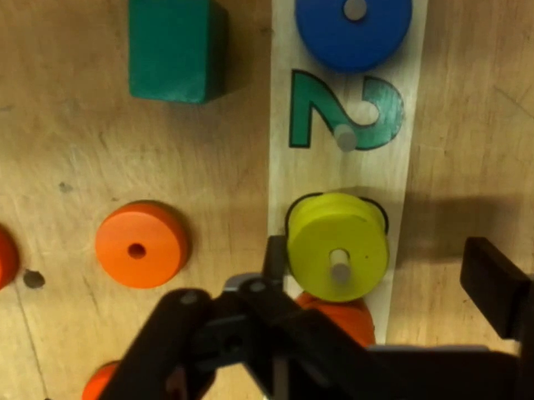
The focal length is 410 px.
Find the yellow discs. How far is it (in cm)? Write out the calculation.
Position in the image: (312, 249)
Endpoints: (337, 192), (337, 302)
Span in pixels = 302 - 192 = 110 px
True span ≈ 4.2 cm
Distance = focal length * true span / span in pixels = 410 * 4.2 / 110 = 15.7 cm
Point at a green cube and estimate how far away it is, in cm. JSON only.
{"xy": [167, 49], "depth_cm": 12.1}
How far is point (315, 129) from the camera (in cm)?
16.1
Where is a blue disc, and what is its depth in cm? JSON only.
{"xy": [329, 42], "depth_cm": 13.2}
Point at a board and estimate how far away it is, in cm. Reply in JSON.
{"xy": [306, 172], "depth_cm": 16.7}
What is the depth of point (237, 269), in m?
0.18
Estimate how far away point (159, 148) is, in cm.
16.5
